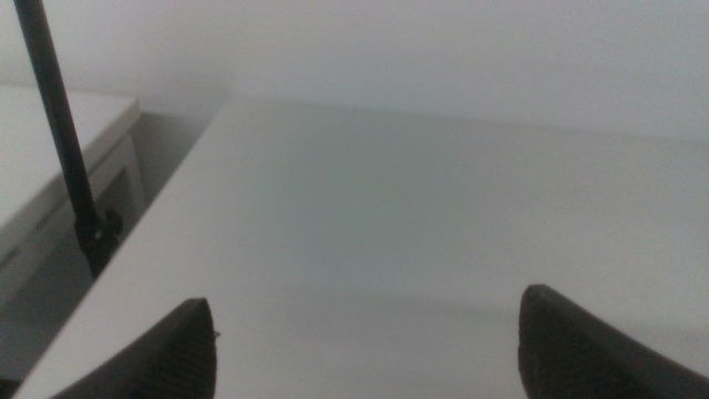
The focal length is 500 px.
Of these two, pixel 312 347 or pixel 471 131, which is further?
pixel 471 131

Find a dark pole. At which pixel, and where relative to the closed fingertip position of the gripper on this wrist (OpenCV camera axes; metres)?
[61,144], offset (-0.270, -0.080, 0.331)

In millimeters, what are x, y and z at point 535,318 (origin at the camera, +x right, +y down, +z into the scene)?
(37, 25, 107)

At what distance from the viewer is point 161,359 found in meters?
0.09

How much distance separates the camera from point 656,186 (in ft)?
1.73

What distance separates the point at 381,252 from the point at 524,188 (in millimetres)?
186

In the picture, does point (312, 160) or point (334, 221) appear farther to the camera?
point (312, 160)

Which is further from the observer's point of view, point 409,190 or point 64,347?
point 409,190

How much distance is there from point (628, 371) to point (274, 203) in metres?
0.40

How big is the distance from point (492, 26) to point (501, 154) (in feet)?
0.48

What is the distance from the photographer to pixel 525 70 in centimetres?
60.0

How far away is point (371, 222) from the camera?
0.45 meters

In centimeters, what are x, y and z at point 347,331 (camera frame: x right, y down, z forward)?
(-0.9, 8.8, 34.1)

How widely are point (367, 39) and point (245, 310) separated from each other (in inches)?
14.73

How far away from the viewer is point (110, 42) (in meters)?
0.62

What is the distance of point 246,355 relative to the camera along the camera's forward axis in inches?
12.60

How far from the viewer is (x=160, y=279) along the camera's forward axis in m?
0.37

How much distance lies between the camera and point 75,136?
18.02 inches
